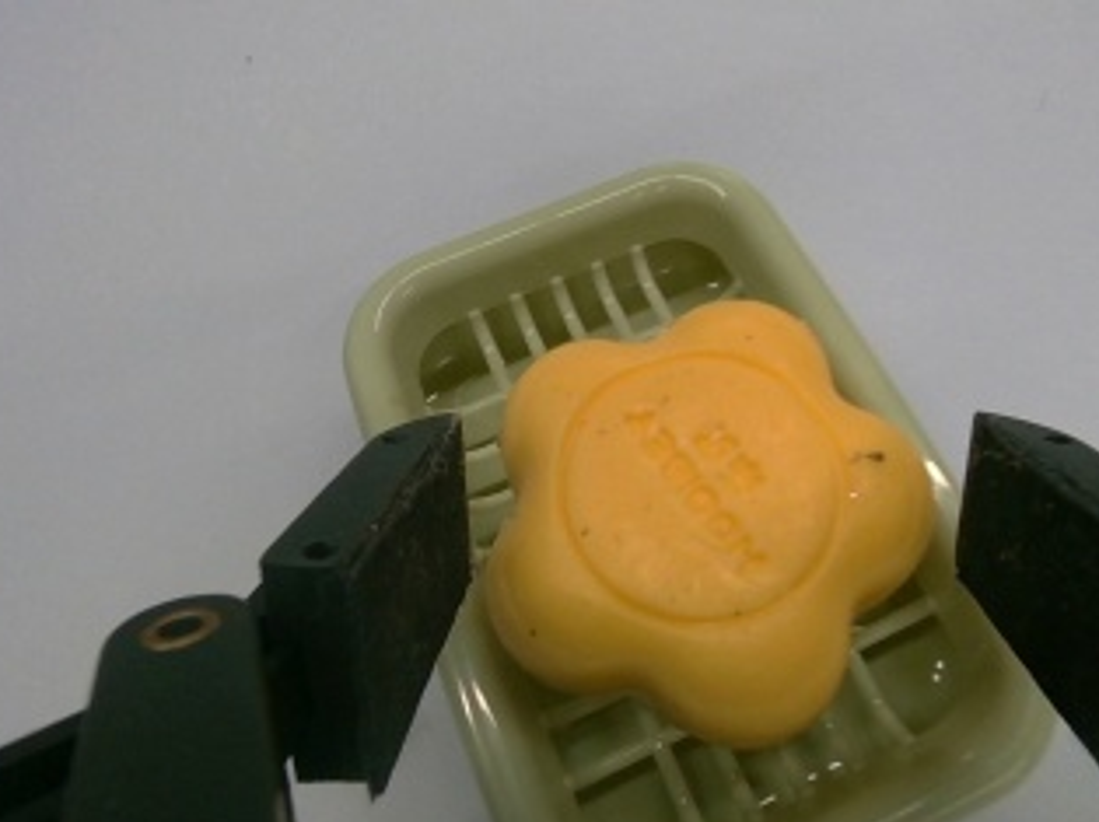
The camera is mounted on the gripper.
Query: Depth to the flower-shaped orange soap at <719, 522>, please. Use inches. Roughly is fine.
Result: 4 inches
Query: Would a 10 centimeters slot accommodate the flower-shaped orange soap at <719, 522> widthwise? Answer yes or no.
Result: Yes
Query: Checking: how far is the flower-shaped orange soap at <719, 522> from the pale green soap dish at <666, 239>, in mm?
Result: 77 millimeters
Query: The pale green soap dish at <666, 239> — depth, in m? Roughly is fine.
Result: 0.16 meters
